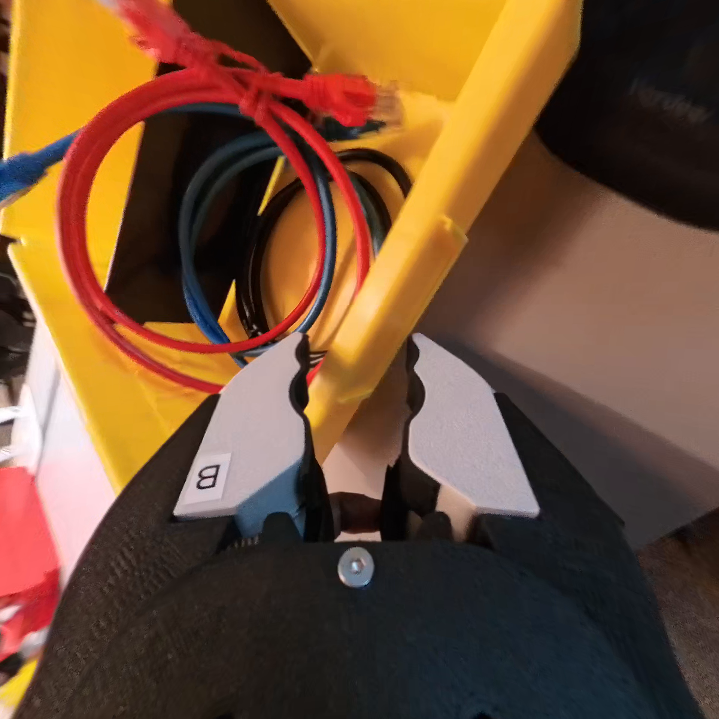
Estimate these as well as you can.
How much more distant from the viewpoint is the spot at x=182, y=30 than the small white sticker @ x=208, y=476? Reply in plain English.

0.046 m behind.

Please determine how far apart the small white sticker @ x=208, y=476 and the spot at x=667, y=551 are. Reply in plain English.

roughly 0.167 m

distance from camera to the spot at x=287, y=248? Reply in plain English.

0.201 m from the camera.

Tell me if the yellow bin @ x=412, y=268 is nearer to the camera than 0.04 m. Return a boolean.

False

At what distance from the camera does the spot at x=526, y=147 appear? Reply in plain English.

It's roughly 0.128 m from the lens.

